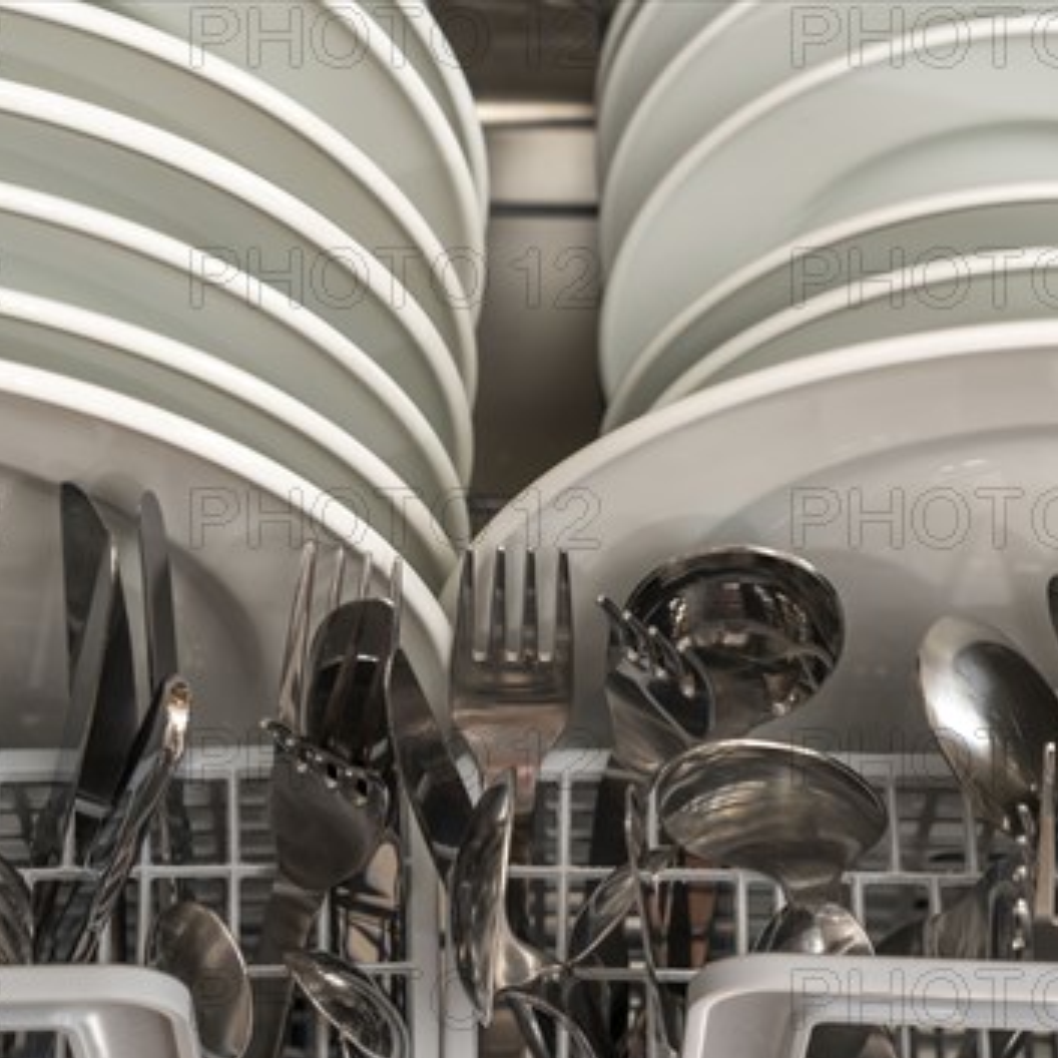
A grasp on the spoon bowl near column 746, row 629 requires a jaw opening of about 0.04 m.
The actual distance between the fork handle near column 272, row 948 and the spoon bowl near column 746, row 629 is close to 0.12 m.
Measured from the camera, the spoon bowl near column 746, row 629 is 0.78 m away.
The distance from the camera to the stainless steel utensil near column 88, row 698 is 0.76 m.
